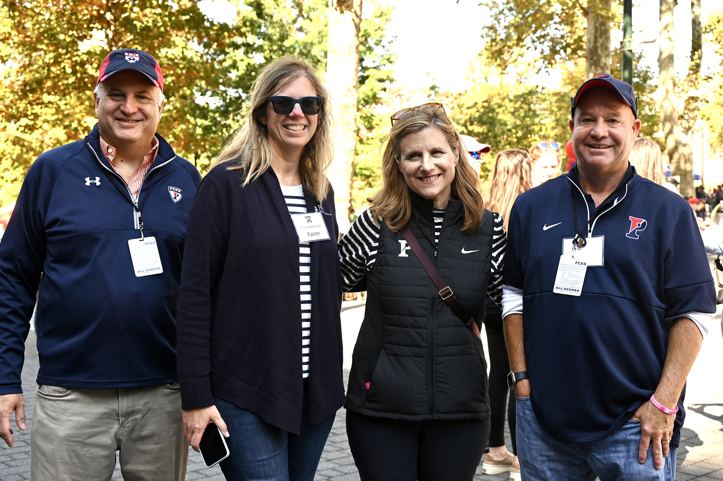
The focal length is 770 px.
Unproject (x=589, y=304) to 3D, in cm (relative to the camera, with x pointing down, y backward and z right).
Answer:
(21, -254, 75)

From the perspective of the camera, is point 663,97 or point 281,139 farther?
point 663,97

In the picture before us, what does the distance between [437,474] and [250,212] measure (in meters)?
1.21

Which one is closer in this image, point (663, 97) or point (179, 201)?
point (179, 201)

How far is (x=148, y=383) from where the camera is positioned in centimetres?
285

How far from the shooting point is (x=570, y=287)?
2.58 metres

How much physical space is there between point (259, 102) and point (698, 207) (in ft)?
79.3

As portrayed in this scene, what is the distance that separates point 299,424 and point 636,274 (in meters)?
1.24

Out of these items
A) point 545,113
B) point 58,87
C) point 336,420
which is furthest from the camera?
point 545,113

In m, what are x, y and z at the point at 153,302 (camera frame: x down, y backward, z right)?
(0.23, -2.85, -0.77)

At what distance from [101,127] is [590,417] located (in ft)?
6.90

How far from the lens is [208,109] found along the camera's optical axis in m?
18.3

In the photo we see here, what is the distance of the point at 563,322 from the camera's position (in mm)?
2594

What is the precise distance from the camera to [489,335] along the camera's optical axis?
16.3 feet

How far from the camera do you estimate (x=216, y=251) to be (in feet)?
8.46

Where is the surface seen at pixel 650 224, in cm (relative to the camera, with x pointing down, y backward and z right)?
(-5, -252, 95)

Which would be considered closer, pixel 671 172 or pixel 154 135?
pixel 154 135

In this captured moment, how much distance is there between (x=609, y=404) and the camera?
8.35 feet

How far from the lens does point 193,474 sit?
5.12 m

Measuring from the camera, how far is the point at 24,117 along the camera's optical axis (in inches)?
603

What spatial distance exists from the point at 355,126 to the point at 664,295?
1083cm

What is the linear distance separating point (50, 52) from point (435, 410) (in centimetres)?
1384

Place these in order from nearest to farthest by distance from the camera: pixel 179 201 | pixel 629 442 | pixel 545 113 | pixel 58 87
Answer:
pixel 629 442, pixel 179 201, pixel 58 87, pixel 545 113
